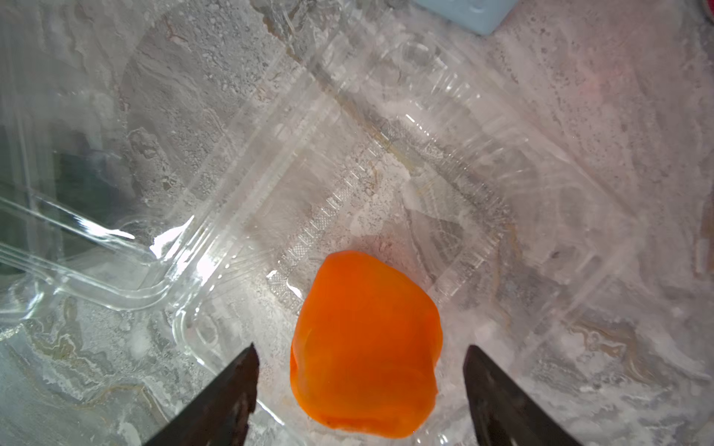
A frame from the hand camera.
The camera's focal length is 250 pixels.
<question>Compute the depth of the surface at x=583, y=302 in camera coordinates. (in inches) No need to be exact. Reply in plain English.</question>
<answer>6 in, roughly.</answer>
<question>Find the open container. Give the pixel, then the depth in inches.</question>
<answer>x=483, y=174, 6 in</answer>
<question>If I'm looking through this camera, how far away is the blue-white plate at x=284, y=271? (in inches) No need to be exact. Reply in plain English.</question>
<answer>I'd need a view that shows the blue-white plate, and this one doesn't.</answer>
